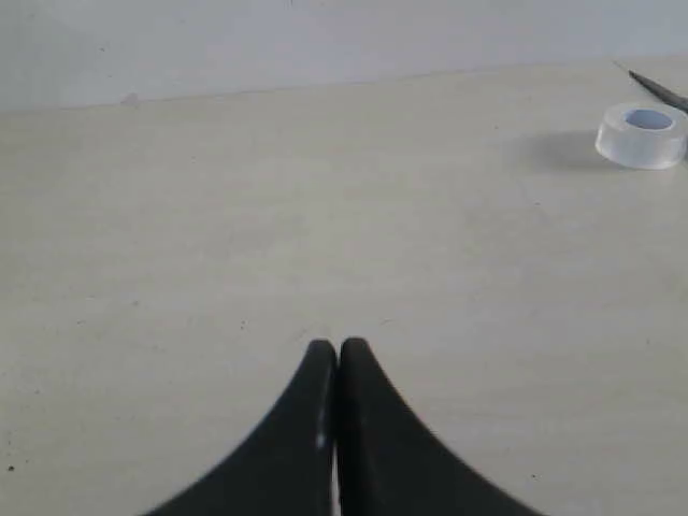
> Now determine: the point at 343,53 or the point at 349,176, which is farther from the camera? Answer in a sentence.
My answer is the point at 343,53.
> Depth estimate for the point at 567,314, please. I need it in centimeters. Answer in a sentence.
The depth is 32.1 centimetres.
> Am I right that the point at 539,131 is closer to the camera than the point at 354,83, or not?
yep
> Tell me the distance from the viewpoint to the point at 197,30. I need it in centimeters. Tell me briefly.
About 59.1 centimetres from the camera.
> Quick check: how far is the point at 343,53 from the point at 372,420 in centimeters? Answer in a sentence.
I'd say 58.4 centimetres.
> Is the camera more than 11 centimetres away from the point at 372,420?
nope
> Let me check the distance from the point at 349,176 to the point at 567,314. I need it in centimeters. Tell me briefly.
21.9 centimetres or so.
> Now find how far the point at 354,83 is from the point at 539,131. I need it in centimeters. Tell me briefly.
Looks like 23.2 centimetres.
